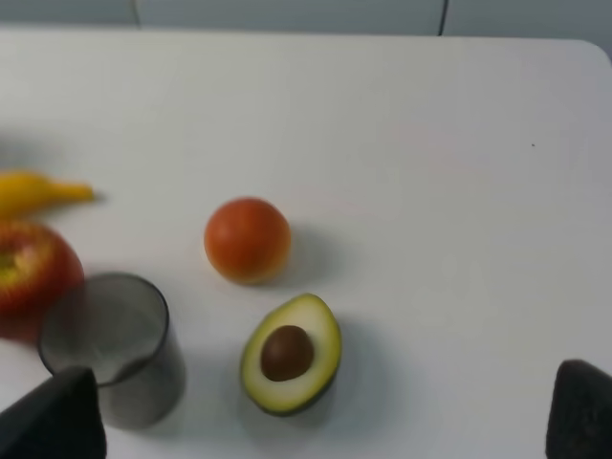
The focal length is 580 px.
**Question:** Guess how far point column 462, row 259 is from the lens. (in centimeters)
**Answer:** Roughly 46.6 cm.

**Question:** Camera distance of point column 145, row 130? (in centimeters)
**Answer:** Roughly 53.9 cm.

**Question:** How far into the scene is point column 470, row 342, counting from the camera? (in centimeters)
**Answer:** Roughly 42.4 cm.

**Question:** Work out which of point column 453, row 127 and point column 181, row 15 is closer to the camera.
**Answer:** Point column 453, row 127.

**Question:** Checking: how far is point column 405, row 178 from my camera right now? (in centimeters)
**Answer:** Roughly 51.5 cm.

